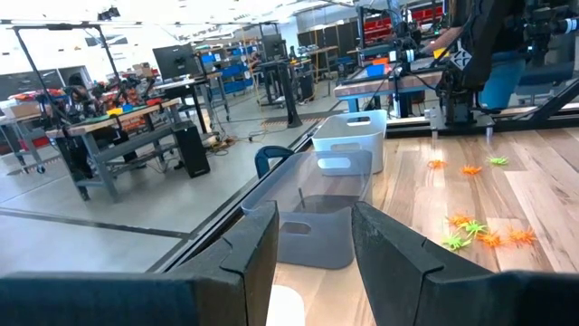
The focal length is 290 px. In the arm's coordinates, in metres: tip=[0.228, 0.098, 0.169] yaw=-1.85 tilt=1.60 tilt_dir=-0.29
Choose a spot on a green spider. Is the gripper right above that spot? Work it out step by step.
Green spider: at (453, 241)
Where the gripper would land: below the image
Error right in the image ≈ 0.149 m
Error up in the image ≈ 0.206 m
Image right, in the arm's axes = (cos(yaw), sin(yaw)) = (cos(-1.85), sin(-1.85)) = (-0.276, -0.961)
Image up, in the arm's axes = (-sin(yaw), cos(yaw)) = (0.961, -0.276)
Move = error right · image right + error up · image up = 0.149 · (-0.276, -0.961) + 0.206 · (0.961, -0.276) = (0.157, -0.200) m
Goal = tip + move = (0.228, 0.098) + (0.157, -0.200) = (0.385, -0.102) m
Distance to move = √(0.157² + (-0.200)²) = 0.254 m
Lined up (within 0.02 m)? 0.254 ≥ 0.02, so no
